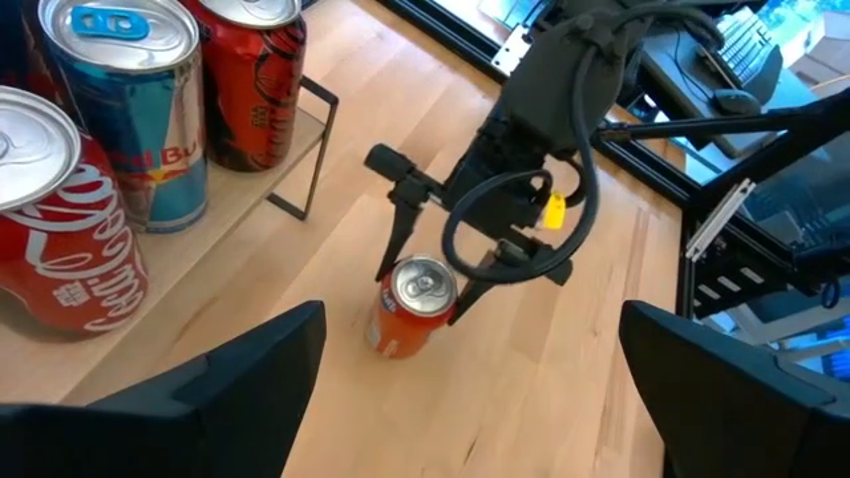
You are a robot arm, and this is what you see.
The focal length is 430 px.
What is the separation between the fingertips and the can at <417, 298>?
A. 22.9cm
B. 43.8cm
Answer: A
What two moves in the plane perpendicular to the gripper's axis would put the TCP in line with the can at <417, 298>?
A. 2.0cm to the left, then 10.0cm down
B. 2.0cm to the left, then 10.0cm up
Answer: A
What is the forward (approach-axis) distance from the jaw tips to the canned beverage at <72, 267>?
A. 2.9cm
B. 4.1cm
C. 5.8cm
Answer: C
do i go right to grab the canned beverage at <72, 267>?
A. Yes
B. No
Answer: B
